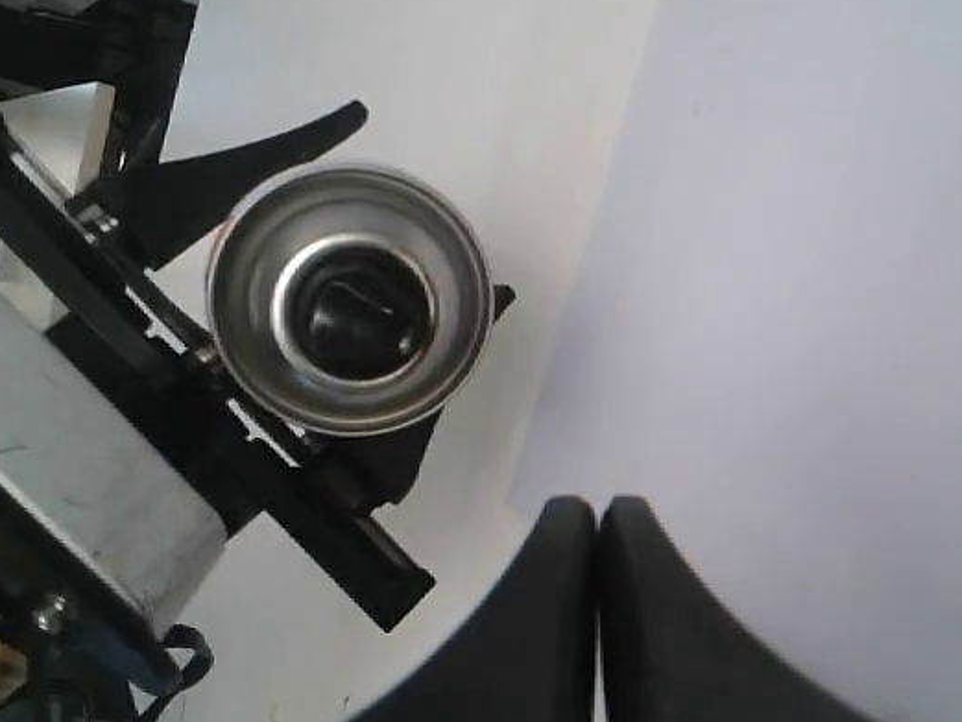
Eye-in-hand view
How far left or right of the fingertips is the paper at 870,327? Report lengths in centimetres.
8 cm right
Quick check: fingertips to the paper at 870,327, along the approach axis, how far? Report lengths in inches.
5 in
